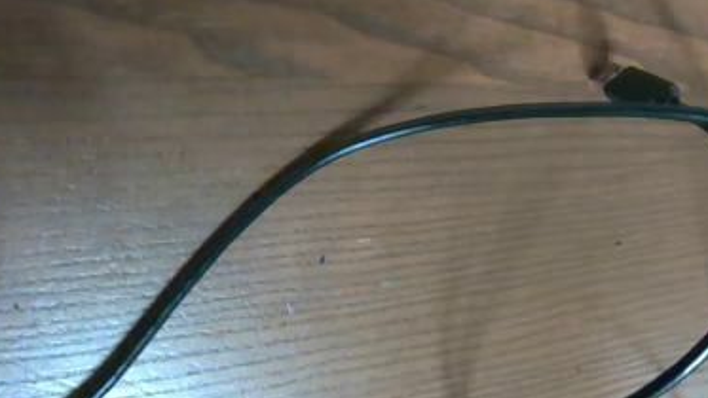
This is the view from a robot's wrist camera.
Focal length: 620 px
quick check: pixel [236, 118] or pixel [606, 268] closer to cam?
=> Pixel [236, 118], by the look of it.
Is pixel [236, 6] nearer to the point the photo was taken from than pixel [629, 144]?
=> Yes.
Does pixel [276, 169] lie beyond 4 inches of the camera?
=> Yes.
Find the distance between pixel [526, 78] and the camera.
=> Around 8.9 inches.
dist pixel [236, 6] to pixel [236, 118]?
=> Roughly 1.2 inches.
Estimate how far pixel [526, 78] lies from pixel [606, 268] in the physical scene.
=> Close to 3.5 inches.
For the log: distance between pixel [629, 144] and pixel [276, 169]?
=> Approximately 5.9 inches.
